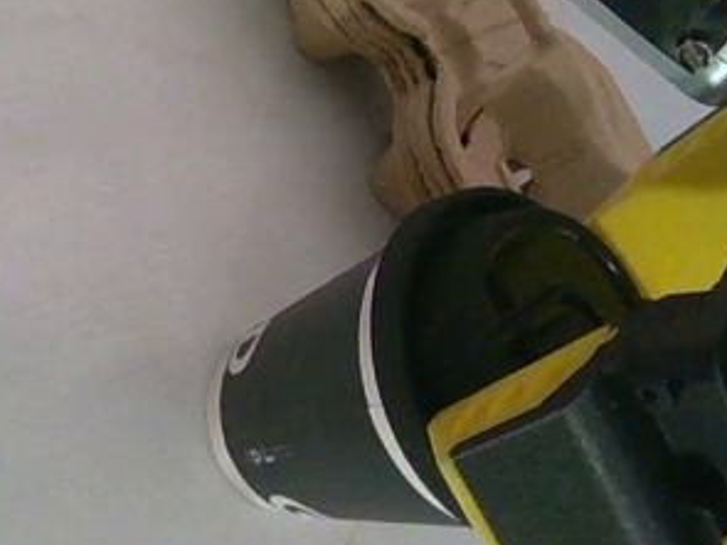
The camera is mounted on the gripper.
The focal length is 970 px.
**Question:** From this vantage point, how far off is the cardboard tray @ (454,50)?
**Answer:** Approximately 13.8 in.

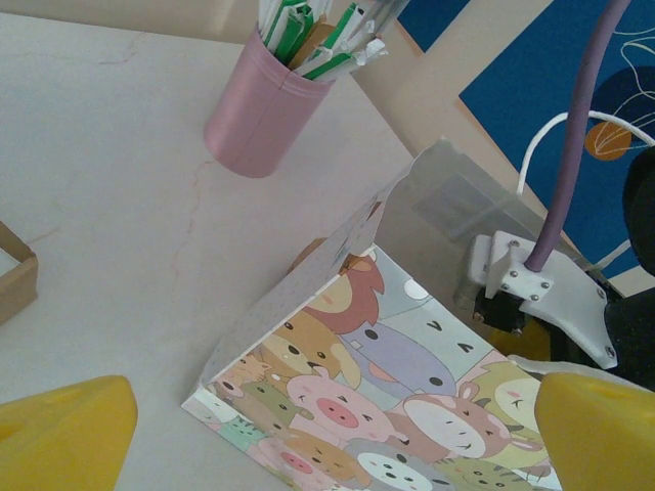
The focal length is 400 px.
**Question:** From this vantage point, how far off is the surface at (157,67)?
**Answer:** Approximately 20.7 in.

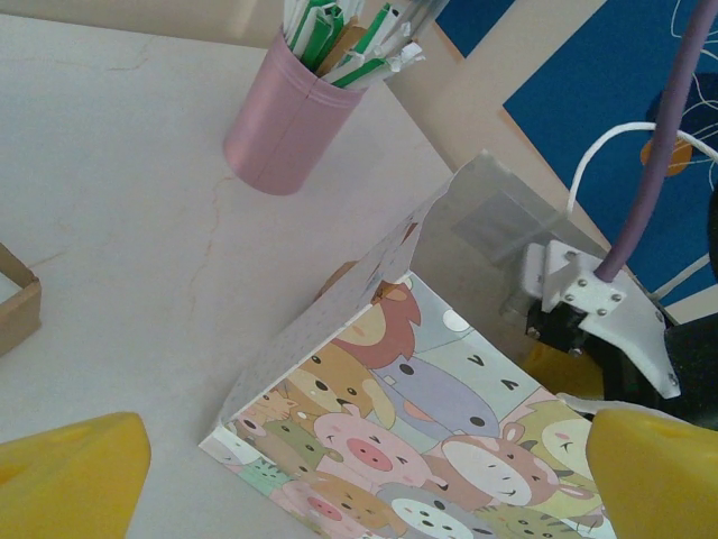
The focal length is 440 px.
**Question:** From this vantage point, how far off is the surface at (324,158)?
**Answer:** Approximately 23.9 in.

